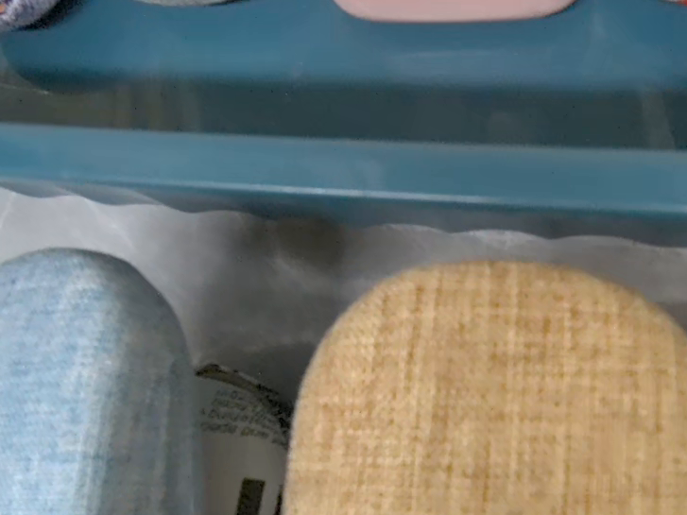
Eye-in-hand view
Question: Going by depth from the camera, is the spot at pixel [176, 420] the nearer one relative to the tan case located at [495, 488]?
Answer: no

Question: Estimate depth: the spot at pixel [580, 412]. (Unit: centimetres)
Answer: 7 centimetres

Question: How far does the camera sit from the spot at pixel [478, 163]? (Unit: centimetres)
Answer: 9 centimetres

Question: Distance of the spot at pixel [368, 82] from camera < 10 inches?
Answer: yes

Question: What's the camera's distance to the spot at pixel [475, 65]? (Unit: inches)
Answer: 7 inches

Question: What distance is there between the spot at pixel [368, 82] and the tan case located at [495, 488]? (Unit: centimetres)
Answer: 12 centimetres

